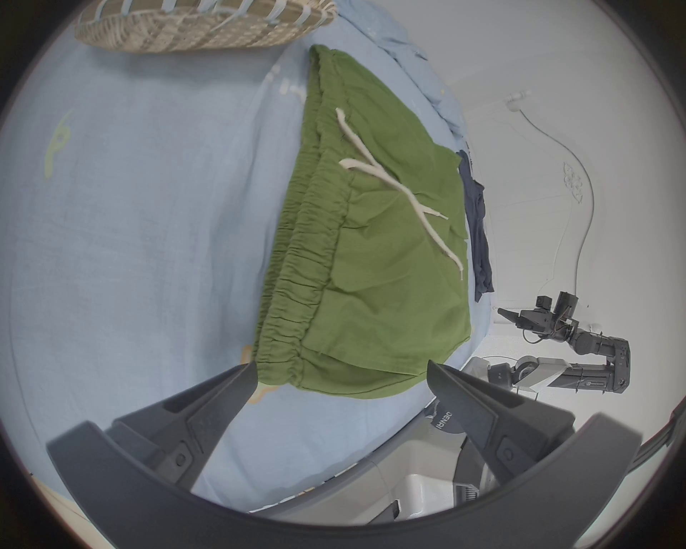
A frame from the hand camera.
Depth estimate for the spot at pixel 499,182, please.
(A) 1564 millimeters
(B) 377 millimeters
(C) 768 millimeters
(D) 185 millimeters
C
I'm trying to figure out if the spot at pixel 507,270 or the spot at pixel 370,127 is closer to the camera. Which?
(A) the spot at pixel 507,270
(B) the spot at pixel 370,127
B
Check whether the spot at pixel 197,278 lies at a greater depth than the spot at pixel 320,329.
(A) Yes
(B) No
B
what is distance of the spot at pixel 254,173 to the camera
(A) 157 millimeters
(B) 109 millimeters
B
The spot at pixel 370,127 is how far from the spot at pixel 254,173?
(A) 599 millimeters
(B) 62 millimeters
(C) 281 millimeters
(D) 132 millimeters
D
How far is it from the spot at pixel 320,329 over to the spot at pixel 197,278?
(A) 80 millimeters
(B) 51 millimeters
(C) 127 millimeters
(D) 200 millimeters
A
